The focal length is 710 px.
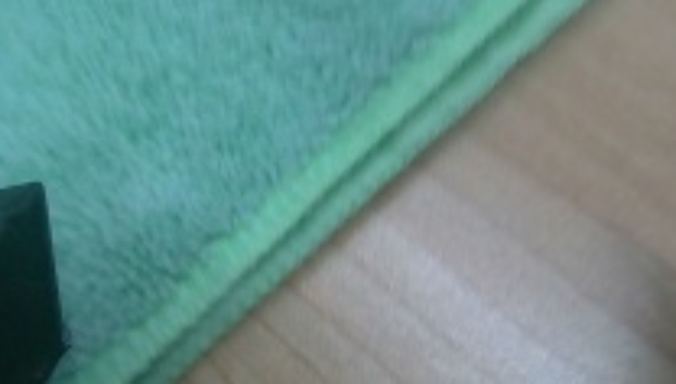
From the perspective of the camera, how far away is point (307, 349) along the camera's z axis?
10.8 cm

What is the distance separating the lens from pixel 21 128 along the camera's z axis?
0.383 feet

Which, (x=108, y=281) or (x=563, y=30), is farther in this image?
(x=563, y=30)

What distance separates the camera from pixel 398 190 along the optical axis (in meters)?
0.117

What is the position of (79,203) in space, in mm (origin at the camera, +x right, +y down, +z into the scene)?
(-40, 2, 109)

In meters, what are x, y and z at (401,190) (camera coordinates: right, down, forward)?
(0.010, 0.000, 0.117)

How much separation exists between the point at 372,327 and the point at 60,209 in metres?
0.051

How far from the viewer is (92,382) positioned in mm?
100

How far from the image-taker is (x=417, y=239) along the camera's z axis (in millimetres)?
114

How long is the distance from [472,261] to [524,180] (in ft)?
0.055

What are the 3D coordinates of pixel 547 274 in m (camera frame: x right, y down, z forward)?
(0.032, 0.013, 0.110)

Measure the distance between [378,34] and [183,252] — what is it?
0.048m

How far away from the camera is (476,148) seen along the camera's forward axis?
4.70 inches

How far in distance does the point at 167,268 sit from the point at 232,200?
0.014 meters

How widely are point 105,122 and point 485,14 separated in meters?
0.066

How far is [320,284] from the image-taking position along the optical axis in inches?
4.40

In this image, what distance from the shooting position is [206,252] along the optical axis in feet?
0.346

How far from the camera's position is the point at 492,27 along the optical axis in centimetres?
11.9

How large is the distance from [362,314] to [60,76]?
2.56 inches
